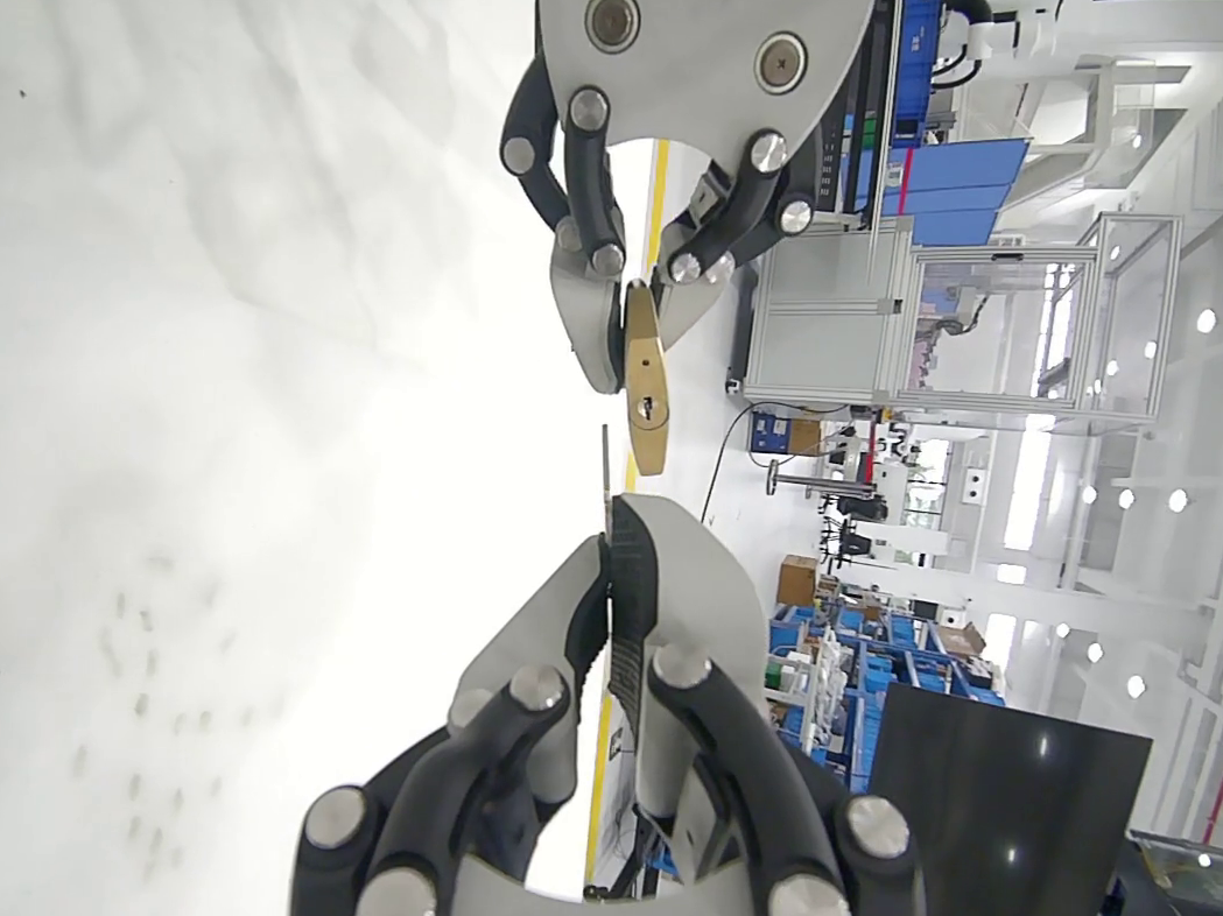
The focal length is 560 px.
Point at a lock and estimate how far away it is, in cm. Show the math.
Location: (646, 394)
Opposite edges: (638, 281), (652, 474)
Size in the image = √((652 - 638)² + (474 - 281)²) = 194 px
Actual size ≈ 5.6 cm
Depth = focal length · actual size / size in the image = 560 · 5.6 / 194 = 16.2 cm
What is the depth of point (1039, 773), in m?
1.76
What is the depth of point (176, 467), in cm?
18.6
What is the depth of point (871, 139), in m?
2.46
